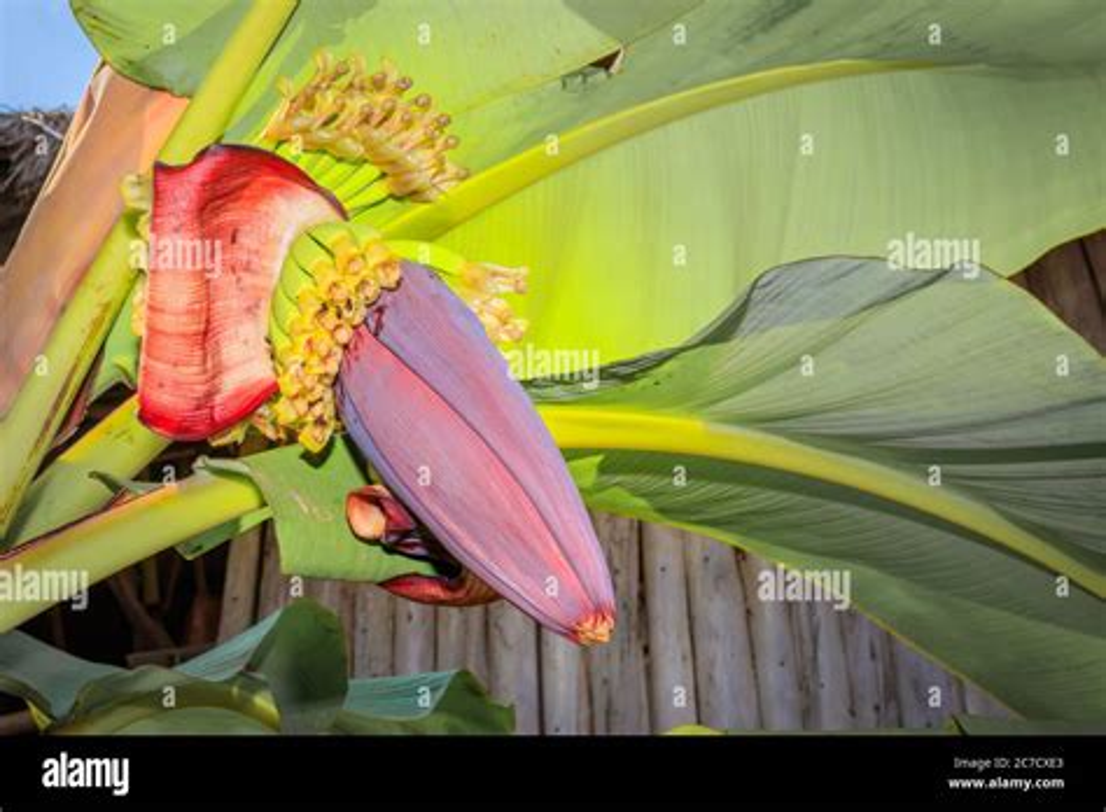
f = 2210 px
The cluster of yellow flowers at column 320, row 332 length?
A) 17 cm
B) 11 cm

B

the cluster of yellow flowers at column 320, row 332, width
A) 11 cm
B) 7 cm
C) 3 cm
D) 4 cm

D

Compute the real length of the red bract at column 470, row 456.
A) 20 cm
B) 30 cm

A

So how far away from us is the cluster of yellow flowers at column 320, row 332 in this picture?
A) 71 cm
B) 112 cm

B

